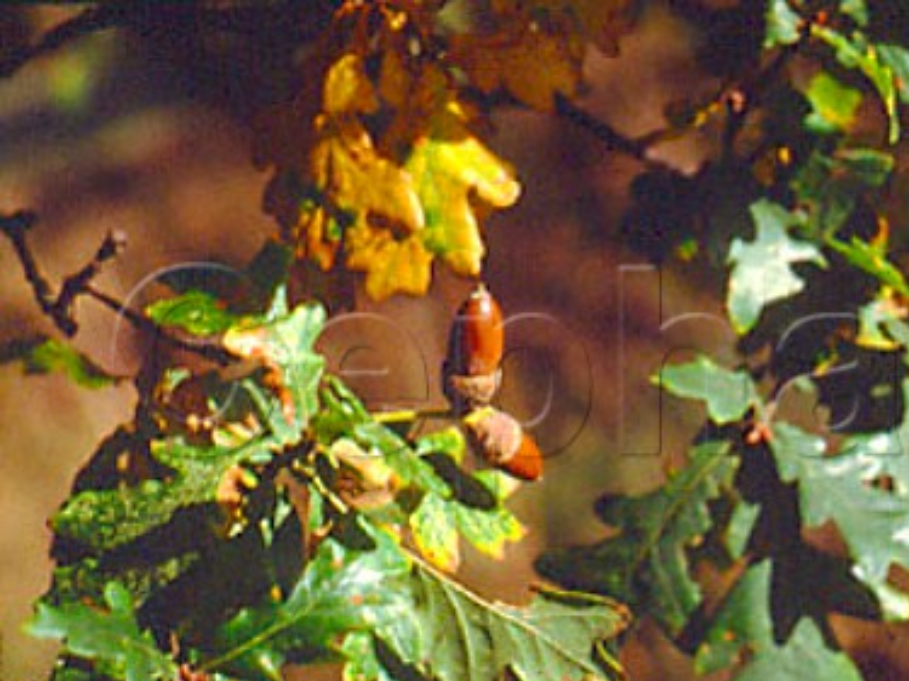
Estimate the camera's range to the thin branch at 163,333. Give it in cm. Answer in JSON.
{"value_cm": 59.9}
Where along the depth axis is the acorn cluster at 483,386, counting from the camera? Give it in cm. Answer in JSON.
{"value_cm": 58.5}
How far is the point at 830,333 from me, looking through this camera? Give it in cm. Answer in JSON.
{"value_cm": 63.2}
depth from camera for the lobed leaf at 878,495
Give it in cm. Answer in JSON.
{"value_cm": 62.6}
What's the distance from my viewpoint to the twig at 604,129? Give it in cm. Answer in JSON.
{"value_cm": 66.6}
